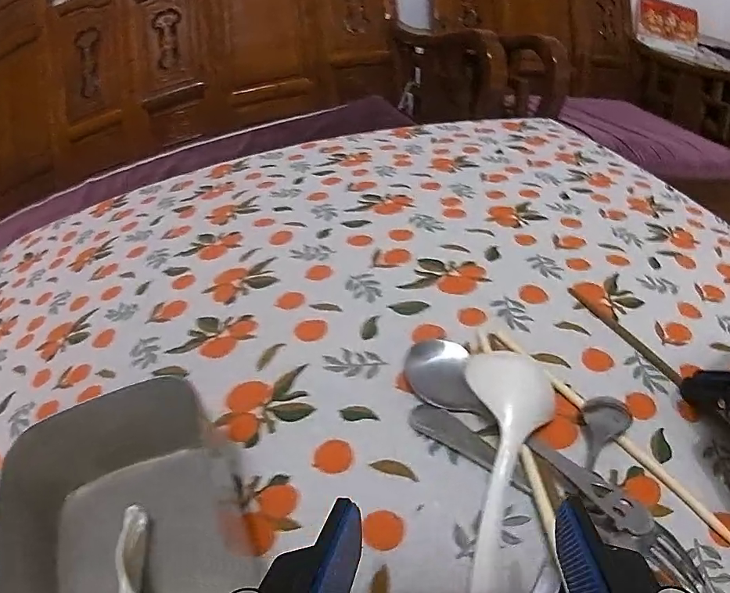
Query: In this picture, how far from the camera is pixel x=122, y=528, in centimetres? Round it. Return JSON.
Result: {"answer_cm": 21}
Query: the depth at pixel x=592, y=341, in centimetres? Round it. Return JSON.
Result: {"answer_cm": 29}
Query: Which one's further back, pixel x=653, y=450 or pixel x=586, y=119? Return JSON.
Result: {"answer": "pixel x=586, y=119"}
Query: Distance from camera to pixel x=307, y=311: does it exceed 25 cm? Return JSON.
Result: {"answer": true}
Query: Quick one: depth of pixel x=516, y=123, in centimetres? Round it. Return JSON.
Result: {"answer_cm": 69}
Query: For this image, determine the depth of pixel x=398, y=465. Use centimetres. Round it. Return JSON.
Result: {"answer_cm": 23}
Query: Compute the norm of the vector from pixel x=307, y=311 to pixel x=122, y=528. Use centimetres. Round it. Return JSON.
Result: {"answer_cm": 19}
